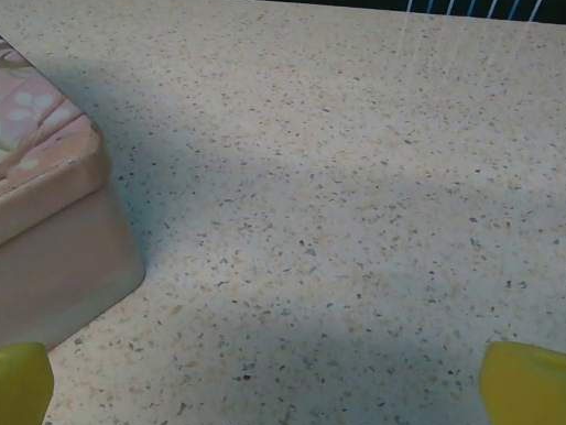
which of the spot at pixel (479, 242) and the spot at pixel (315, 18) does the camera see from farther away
The spot at pixel (315, 18).
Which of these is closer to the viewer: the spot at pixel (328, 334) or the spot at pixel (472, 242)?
The spot at pixel (328, 334).
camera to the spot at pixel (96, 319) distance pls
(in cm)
18.9cm.
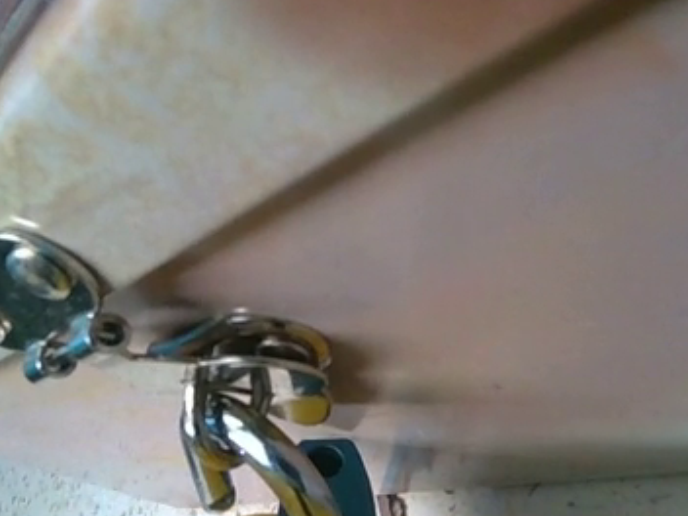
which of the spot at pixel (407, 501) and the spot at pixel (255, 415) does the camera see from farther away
The spot at pixel (407, 501).
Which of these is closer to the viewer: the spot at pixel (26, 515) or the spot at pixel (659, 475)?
The spot at pixel (659, 475).
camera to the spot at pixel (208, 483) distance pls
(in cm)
8.2cm.
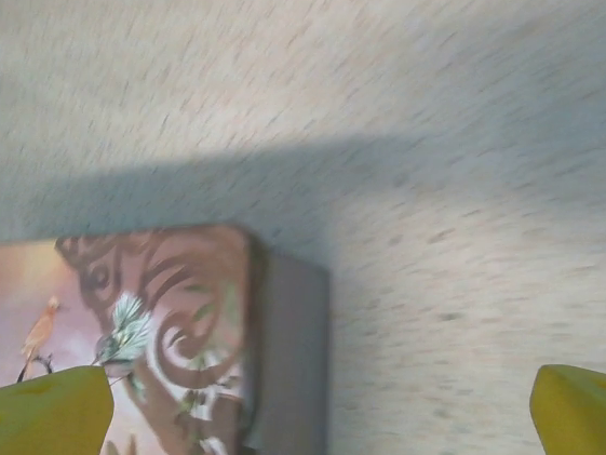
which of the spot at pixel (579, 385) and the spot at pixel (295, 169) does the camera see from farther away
The spot at pixel (295, 169).
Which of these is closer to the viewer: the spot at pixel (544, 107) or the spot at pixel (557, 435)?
The spot at pixel (557, 435).
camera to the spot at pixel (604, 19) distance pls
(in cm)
20.1cm.
